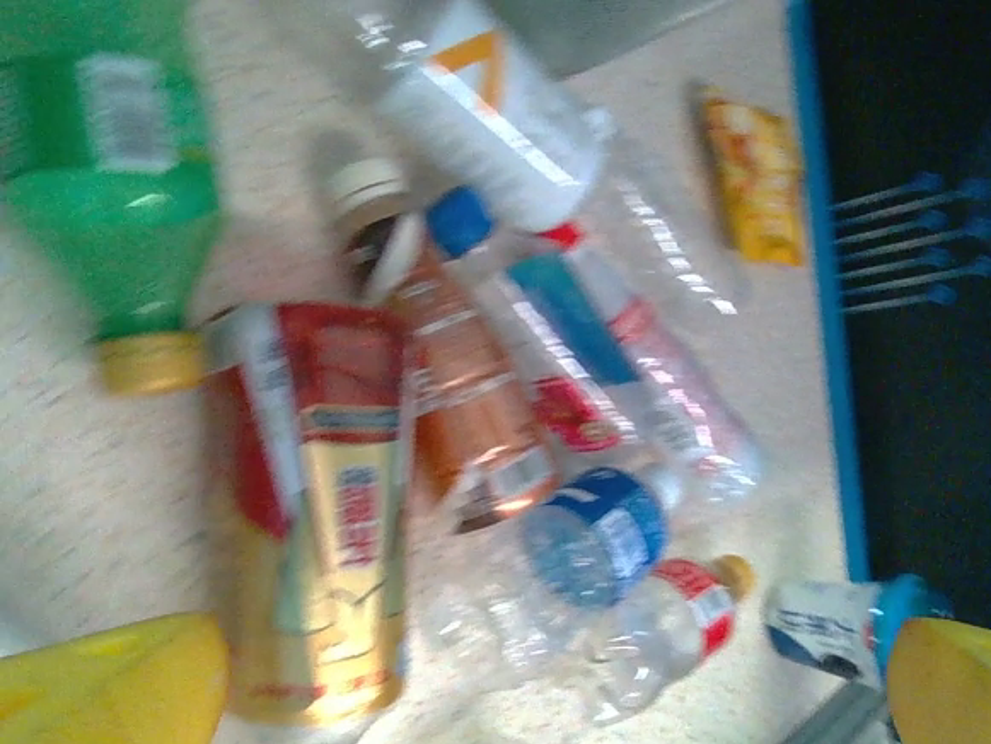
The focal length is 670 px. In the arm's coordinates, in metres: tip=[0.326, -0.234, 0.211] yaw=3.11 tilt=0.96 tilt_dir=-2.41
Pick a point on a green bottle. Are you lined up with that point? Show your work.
Green bottle: pixel (108, 171)
Where the gripper would land if it went straight down: (151, 552)
Gap right in the picture ≈ -0.034 m
Gap up in the picture ≈ 0.111 m
Picture right, in the arm's axes = (cos(yaw), sin(yaw)) = (cos(3.11), sin(3.11)) = (-1.000, 0.032)
Picture up, in the arm's axes = (-sin(yaw), cos(yaw)) = (-0.032, -1.000)
Move = gap right × picture right + gap up × picture up = -0.034 × (-1.000, 0.032) + 0.111 × (-0.032, -1.000) = (0.030, -0.112) m
Target = tip + move = (0.326, -0.234) + (0.030, -0.112) = (0.356, -0.346) m
Length of the move = √(0.030² + (-0.112)²) = 0.116 m
Lined up (within 0.02 m)? 0.116 ≥ 0.02, so no
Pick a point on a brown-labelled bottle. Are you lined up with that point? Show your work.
Brown-labelled bottle: pixel (483, 451)
Where the gripper would land if it went straight down: (151, 552)
Gap right in the picture ≈ 0.104 m
Gap up in the picture ≈ 0.039 m
Picture right, in the arm's axes = (cos(yaw), sin(yaw)) = (cos(3.11), sin(3.11)) = (-1.000, 0.032)
Picture up, in the arm's axes = (-sin(yaw), cos(yaw)) = (-0.032, -1.000)
Move = gap right × picture right + gap up × picture up = 0.104 × (-1.000, 0.032) + 0.039 × (-0.032, -1.000) = (-0.105, -0.036) m
Target = tip + move = (0.326, -0.234) + (-0.105, -0.036) = (0.221, -0.270) m
Length of the move = √((-0.105)² + (-0.036)²) = 0.111 m
Lined up (within 0.02 m)? 0.111 ≥ 0.02, so no
